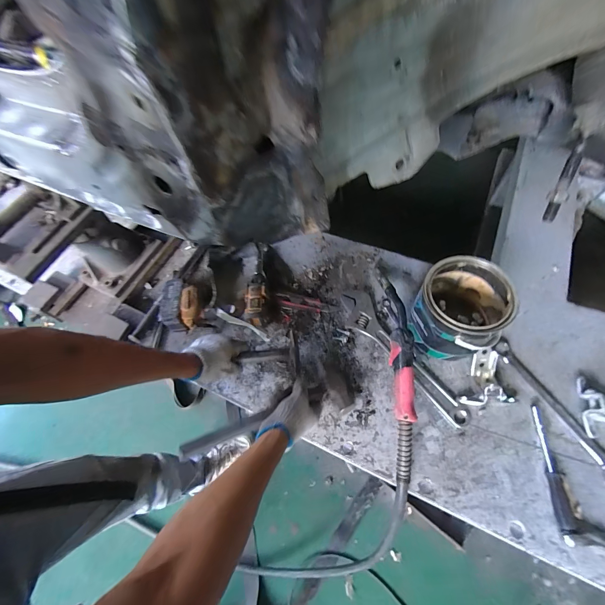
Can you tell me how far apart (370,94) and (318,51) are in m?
0.16

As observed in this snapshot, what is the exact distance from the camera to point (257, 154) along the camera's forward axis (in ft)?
0.97

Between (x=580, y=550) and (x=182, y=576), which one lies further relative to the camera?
(x=580, y=550)

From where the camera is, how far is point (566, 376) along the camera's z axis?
605 millimetres

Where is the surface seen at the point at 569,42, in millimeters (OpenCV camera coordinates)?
(300, -292, 342)

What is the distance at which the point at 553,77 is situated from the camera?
455 mm

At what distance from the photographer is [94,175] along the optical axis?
0.39m

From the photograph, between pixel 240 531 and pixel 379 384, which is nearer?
pixel 240 531

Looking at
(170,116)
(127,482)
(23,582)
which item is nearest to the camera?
(170,116)

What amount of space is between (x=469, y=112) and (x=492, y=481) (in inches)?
24.09

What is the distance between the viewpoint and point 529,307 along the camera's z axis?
2.307 ft

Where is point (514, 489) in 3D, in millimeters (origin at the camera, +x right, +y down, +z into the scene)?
(371, 327, 531)

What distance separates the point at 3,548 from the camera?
45.0 cm

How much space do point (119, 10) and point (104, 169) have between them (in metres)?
0.24

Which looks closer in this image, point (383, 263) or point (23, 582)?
point (23, 582)

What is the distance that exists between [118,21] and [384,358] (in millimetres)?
627

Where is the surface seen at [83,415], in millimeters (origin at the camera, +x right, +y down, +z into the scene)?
(-865, 448, 1203)

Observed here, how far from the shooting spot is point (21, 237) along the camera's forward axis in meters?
0.63

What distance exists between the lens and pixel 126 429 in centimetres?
121.5

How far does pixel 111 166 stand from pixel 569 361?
2.793ft

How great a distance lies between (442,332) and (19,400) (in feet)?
2.02

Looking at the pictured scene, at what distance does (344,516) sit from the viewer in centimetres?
97.0

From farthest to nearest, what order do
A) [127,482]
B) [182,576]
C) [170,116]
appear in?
[127,482]
[182,576]
[170,116]
